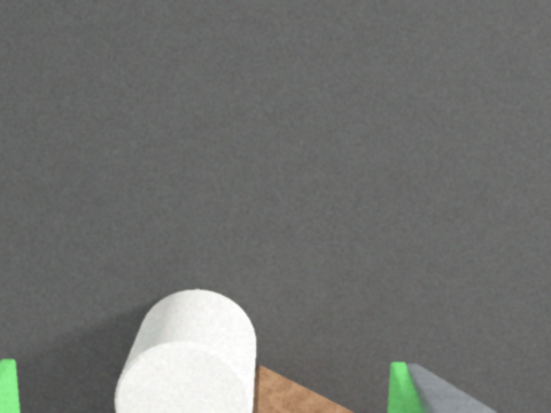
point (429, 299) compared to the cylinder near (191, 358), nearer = the cylinder near (191, 358)
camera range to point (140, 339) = 17 centimeters
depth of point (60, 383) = 19 centimeters
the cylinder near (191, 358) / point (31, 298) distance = 5 centimeters
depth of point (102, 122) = 18 centimeters
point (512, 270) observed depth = 19 centimeters
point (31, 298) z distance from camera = 19 centimeters
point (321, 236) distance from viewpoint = 18 centimeters
